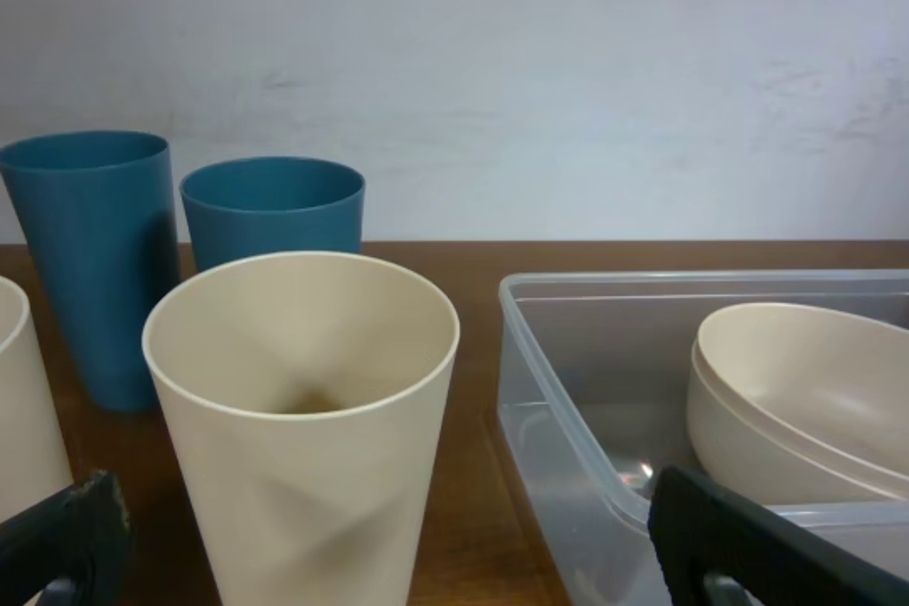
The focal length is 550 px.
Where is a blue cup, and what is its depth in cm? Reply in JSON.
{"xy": [88, 182], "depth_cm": 27.9}
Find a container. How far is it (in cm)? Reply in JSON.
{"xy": [598, 327], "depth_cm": 35.8}
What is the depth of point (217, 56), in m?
0.537
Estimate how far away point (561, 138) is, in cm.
61.7
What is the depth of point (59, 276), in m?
0.313
